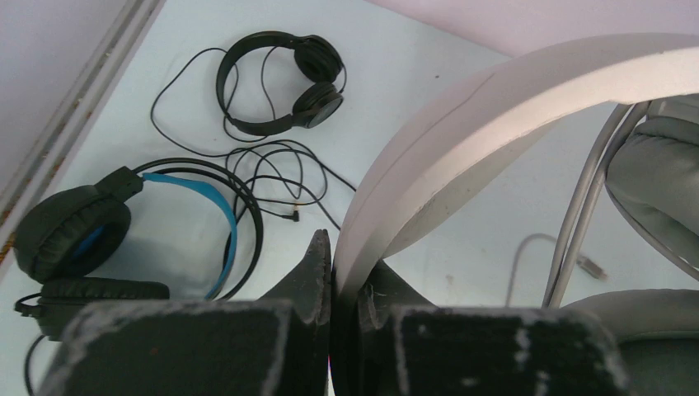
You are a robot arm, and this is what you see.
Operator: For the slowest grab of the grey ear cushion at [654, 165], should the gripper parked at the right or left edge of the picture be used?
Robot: Left
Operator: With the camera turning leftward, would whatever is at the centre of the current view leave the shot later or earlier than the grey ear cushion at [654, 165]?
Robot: Later
